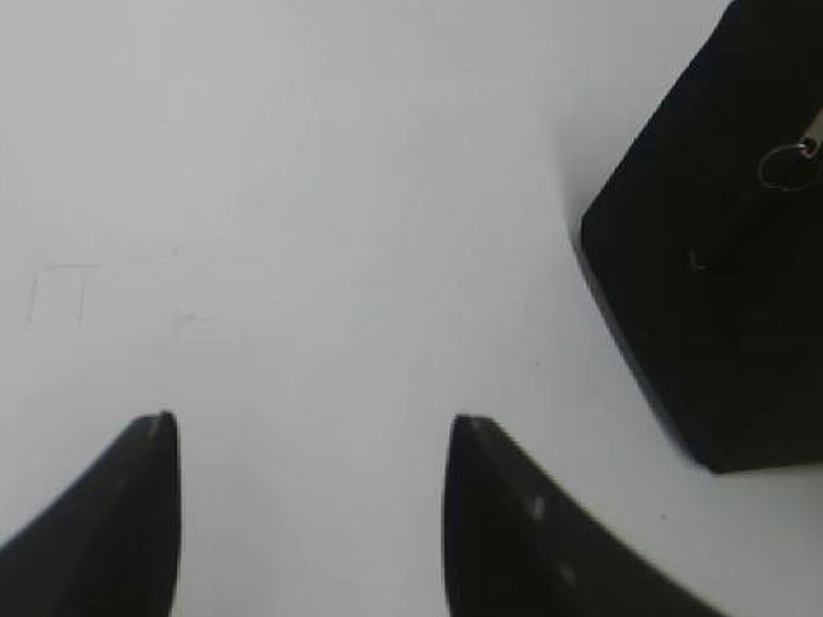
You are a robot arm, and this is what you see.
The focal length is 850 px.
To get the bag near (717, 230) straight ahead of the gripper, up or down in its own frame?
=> Down
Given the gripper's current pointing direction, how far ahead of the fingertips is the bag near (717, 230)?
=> 24.9 cm
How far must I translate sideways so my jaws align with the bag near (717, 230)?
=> Right 17.6 cm
